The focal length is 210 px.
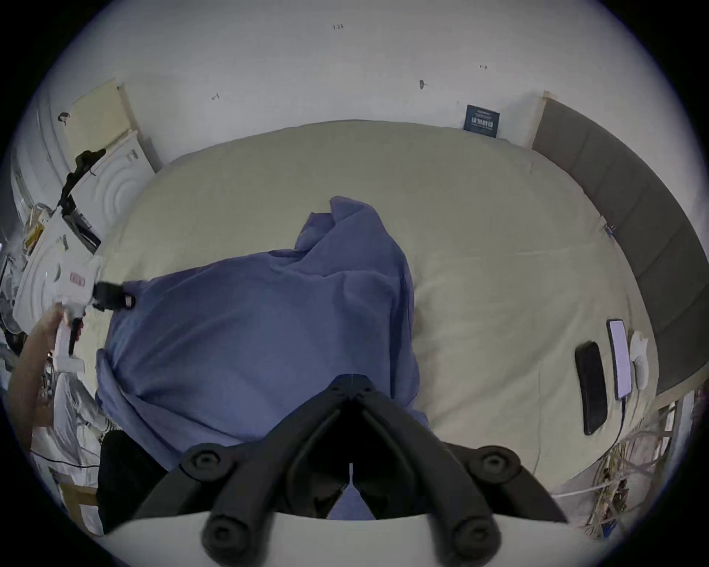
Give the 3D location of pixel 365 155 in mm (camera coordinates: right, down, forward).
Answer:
(28, -344, 492)

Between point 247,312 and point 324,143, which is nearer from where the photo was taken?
point 247,312

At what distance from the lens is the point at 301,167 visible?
0.470m

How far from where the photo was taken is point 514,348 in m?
0.213

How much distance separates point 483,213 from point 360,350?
34.7cm

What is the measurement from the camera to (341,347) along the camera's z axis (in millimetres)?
212

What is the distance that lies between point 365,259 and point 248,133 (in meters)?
1.080

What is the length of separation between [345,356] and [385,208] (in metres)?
0.267

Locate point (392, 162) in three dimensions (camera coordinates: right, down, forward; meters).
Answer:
(0.094, -0.304, 0.461)

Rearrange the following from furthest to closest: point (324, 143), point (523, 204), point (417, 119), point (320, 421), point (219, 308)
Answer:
point (417, 119) → point (324, 143) → point (523, 204) → point (219, 308) → point (320, 421)

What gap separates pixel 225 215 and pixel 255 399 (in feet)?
1.238

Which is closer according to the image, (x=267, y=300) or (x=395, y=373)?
(x=395, y=373)

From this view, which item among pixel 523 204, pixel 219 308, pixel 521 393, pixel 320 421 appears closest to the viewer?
pixel 320 421

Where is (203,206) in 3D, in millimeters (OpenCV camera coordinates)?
(-382, -196, 418)

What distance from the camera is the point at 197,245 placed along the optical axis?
0.342m

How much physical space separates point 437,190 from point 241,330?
0.428 metres

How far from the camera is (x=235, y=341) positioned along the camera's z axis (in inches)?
9.11

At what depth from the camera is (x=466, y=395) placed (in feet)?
0.635

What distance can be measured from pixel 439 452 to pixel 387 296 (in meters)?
0.192

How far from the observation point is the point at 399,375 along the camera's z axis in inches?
7.57

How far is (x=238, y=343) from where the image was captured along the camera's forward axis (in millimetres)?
230

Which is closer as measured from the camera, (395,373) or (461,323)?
(395,373)

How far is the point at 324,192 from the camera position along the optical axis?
0.394 meters
